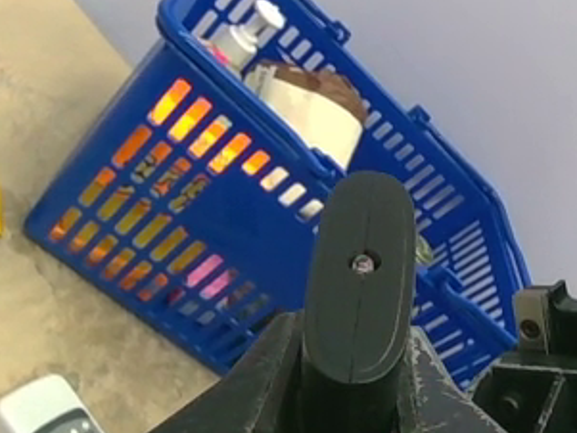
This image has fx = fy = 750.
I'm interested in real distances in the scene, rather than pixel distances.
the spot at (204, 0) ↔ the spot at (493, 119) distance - 31.3 cm
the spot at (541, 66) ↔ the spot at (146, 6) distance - 42.7 cm
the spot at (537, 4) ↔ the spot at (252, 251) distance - 40.7 cm
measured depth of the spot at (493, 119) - 76.3 cm
